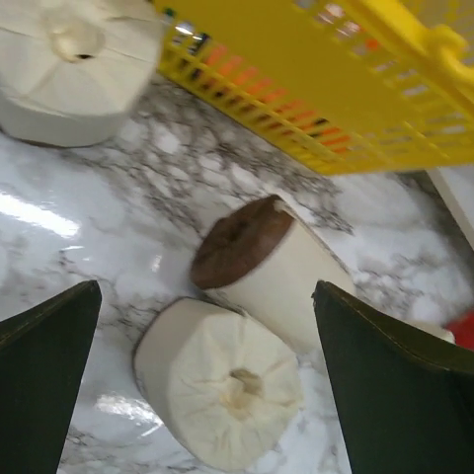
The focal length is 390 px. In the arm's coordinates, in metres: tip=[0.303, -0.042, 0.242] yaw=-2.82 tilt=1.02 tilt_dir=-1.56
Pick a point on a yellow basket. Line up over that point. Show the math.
Yellow basket: at (355, 86)
Going straight down, the gripper lands at: (104, 279)
Offset right in the picture ≈ 0.142 m
Offset up in the picture ≈ 0.137 m
Picture right, in the arm's axes = (cos(yaw), sin(yaw)) = (cos(-2.82), sin(-2.82)) = (-0.949, -0.316)
Picture up, in the arm's axes = (-sin(yaw), cos(yaw)) = (0.316, -0.949)
Move = offset right × picture right + offset up × picture up = 0.142 × (-0.949, -0.316) + 0.137 × (0.316, -0.949) = (-0.091, -0.175) m
New position = tip + move = (0.303, -0.042) + (-0.091, -0.175) = (0.212, -0.217) m
Length of the move = √((-0.091)² + (-0.175)²) = 0.197 m
Lined up already (within 0.02 m)? 0.197 ≥ 0.02, so no
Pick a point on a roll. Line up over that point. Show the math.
Roll: at (215, 374)
Going straight down, the gripper lands at: (104, 279)
Offset right in the picture ≈ 0.064 m
Offset up in the picture ≈ -0.069 m
Picture right, in the arm's axes = (cos(yaw), sin(yaw)) = (cos(-2.82), sin(-2.82)) = (-0.949, -0.316)
Picture up, in the arm's axes = (-sin(yaw), cos(yaw)) = (0.316, -0.949)
Move = offset right × picture right + offset up × picture up = 0.064 × (-0.949, -0.316) + (-0.069) × (0.316, -0.949) = (-0.083, 0.045) m
New position = tip + move = (0.303, -0.042) + (-0.083, 0.045) = (0.220, 0.003) m
Length of the move = √((-0.083)² + 0.045²) = 0.094 m
Lined up already (within 0.02 m)? 0.094 ≥ 0.02, so no
